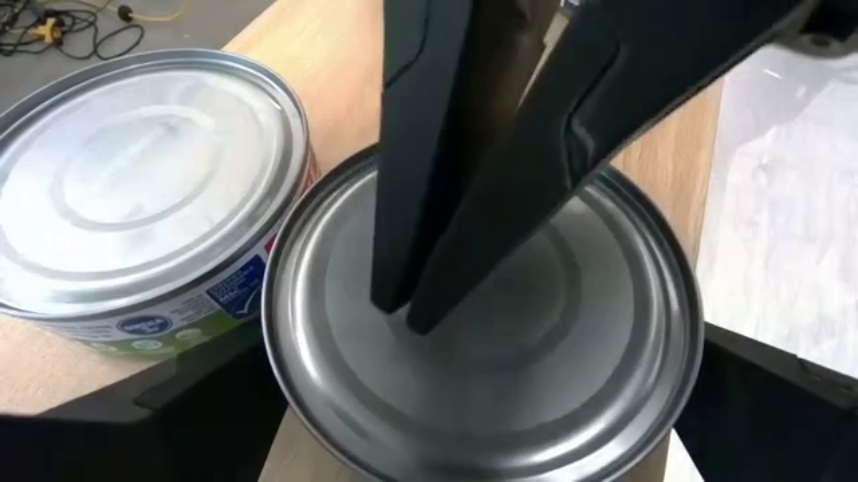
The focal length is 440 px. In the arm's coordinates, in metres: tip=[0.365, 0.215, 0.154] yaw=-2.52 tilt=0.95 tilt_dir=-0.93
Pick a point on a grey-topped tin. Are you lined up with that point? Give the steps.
Grey-topped tin: at (538, 362)
Spot straight below the gripper: (473, 320)
Error right in the picture ≈ 0.009 m
Error up in the picture ≈ -0.021 m
Picture right, in the arm's axes = (cos(yaw), sin(yaw)) = (cos(-2.52), sin(-2.52)) = (-0.813, -0.582)
Picture up, in the arm's axes = (-sin(yaw), cos(yaw)) = (0.582, -0.813)
Move = error right × picture right + error up × picture up = 0.009 × (-0.813, -0.582) + (-0.021) × (0.582, -0.813) = (-0.020, 0.012) m
Goal = tip + move = (0.365, 0.215) + (-0.020, 0.012) = (0.345, 0.227) m
Length of the move = √((-0.020)² + 0.012²) = 0.023 m
Lined up (within 0.02 m)? 0.023 ≥ 0.02, so no
